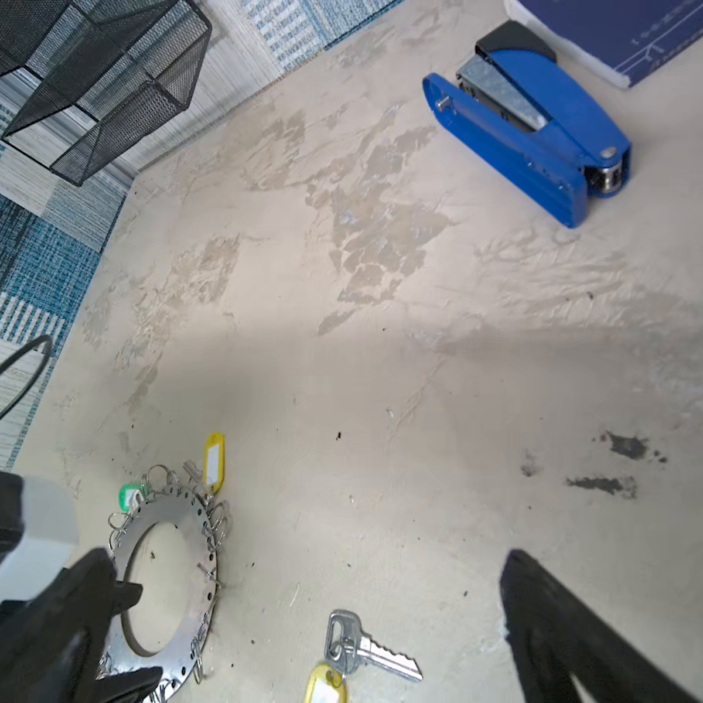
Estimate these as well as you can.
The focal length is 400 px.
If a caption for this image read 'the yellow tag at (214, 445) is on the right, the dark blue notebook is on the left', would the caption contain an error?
yes
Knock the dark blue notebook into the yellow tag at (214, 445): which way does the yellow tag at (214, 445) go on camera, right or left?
left
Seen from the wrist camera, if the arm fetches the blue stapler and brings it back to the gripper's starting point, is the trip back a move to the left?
yes
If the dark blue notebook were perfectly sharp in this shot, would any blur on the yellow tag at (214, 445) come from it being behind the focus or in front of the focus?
behind the focus
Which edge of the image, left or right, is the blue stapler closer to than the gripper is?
right
